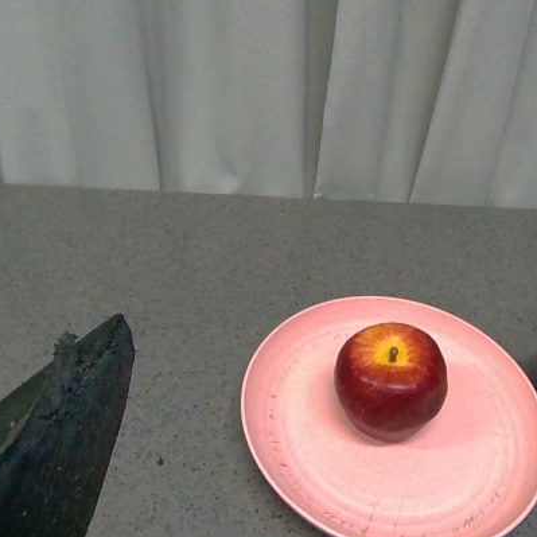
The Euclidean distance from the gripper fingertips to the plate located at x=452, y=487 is 324 mm.
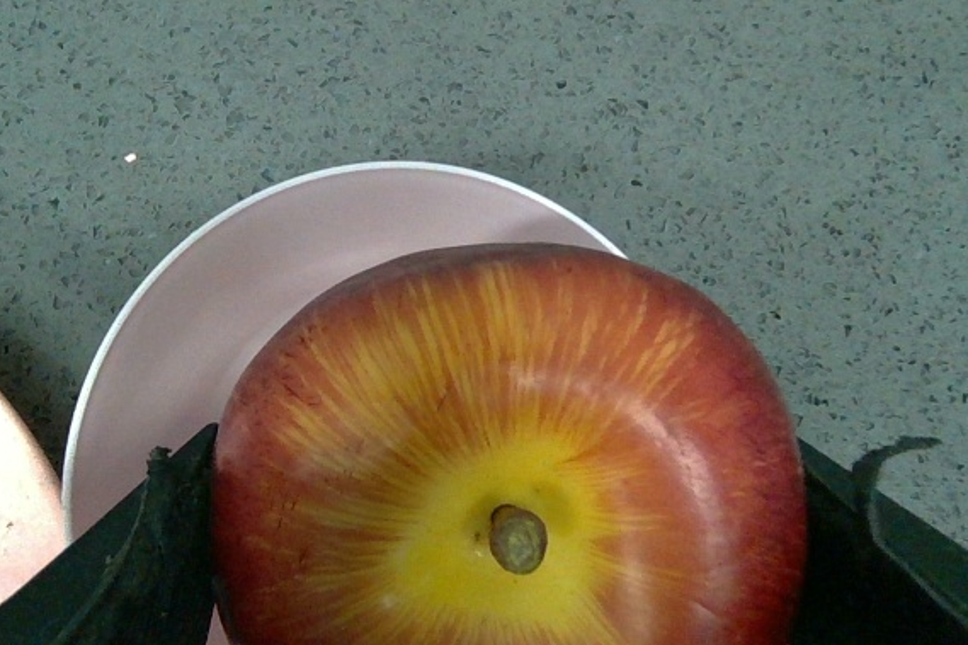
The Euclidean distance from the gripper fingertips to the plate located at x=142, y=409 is 70 mm.
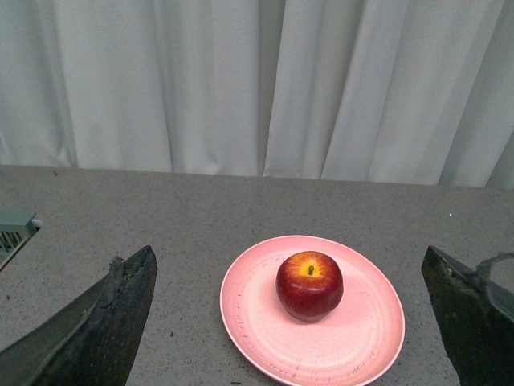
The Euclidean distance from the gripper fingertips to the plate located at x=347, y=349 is 322 mm.
